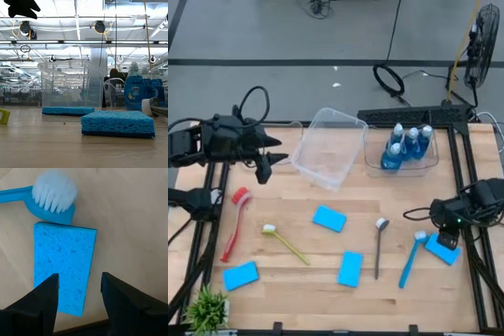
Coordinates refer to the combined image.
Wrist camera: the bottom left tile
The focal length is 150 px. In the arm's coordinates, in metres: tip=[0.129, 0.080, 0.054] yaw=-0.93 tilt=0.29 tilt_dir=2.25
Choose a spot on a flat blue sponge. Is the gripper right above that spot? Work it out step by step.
Flat blue sponge: at (62, 263)
Spot straight below the gripper: (88, 255)
Offset right in the picture ≈ -0.027 m
Offset up in the picture ≈ -0.012 m
Picture right, in the arm's axes = (cos(yaw), sin(yaw)) = (cos(-0.93), sin(-0.93)) = (0.598, -0.802)
Picture up, in the arm's axes = (-sin(yaw), cos(yaw)) = (0.802, 0.598)
Move = offset right × picture right + offset up × picture up = -0.027 × (0.598, -0.802) + (-0.012) × (0.802, 0.598) = (-0.026, 0.014) m
New position = tip + move = (0.129, 0.080) + (-0.026, 0.014) = (0.103, 0.094) m
Distance to move = √((-0.026)² + 0.014²) = 0.030 m
Lined up (within 0.02 m)? 0.030 ≥ 0.02, so no
